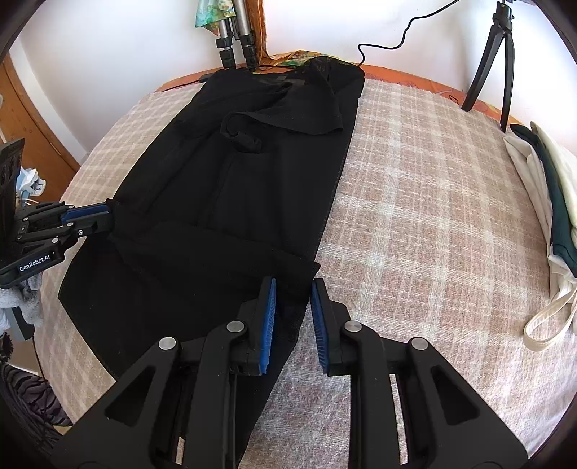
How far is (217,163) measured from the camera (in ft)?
0.586

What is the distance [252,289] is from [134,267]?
102 millimetres

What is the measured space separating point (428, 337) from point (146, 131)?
1.325ft

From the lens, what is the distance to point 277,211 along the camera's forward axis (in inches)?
5.70

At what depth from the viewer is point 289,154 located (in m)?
0.165

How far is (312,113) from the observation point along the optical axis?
18.8 cm

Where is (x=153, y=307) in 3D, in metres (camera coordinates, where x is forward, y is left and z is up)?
(0.130, 0.098, -0.057)

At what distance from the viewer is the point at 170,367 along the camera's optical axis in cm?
5.4

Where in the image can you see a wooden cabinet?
[25,118]

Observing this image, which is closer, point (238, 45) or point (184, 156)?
point (184, 156)

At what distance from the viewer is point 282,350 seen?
0.358 ft

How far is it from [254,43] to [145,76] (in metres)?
0.403

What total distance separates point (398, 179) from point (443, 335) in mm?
120

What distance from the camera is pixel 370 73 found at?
271mm

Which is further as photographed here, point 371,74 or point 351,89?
point 371,74

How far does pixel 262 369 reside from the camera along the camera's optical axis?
66mm

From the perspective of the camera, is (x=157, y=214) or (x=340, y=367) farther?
(x=157, y=214)

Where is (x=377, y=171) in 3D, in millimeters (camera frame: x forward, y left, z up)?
(166, -70, 46)

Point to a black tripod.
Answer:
(494, 54)
